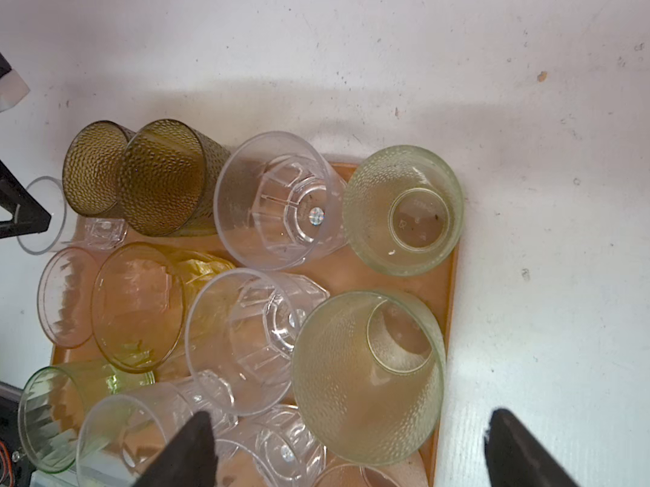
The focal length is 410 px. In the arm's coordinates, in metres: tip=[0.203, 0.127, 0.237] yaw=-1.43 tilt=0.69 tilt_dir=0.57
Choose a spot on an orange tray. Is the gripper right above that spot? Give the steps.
Orange tray: at (430, 289)
Where the gripper would land: (437, 320)
Error right in the picture ≈ -0.005 m
Error up in the picture ≈ 0.022 m
Picture right, in the arm's axes = (cos(yaw), sin(yaw)) = (cos(-1.43), sin(-1.43)) = (0.140, -0.990)
Picture up, in the arm's axes = (-sin(yaw), cos(yaw)) = (0.990, 0.140)
Move = error right · picture right + error up · picture up = -0.005 · (0.140, -0.990) + 0.022 · (0.990, 0.140) = (0.021, 0.008) m
Target = tip + move = (0.203, 0.127) + (0.021, 0.008) = (0.224, 0.135) m
Length of the move = √(0.021² + 0.008²) = 0.022 m
Lined up (within 0.02 m)? 0.022 ≥ 0.02, so no
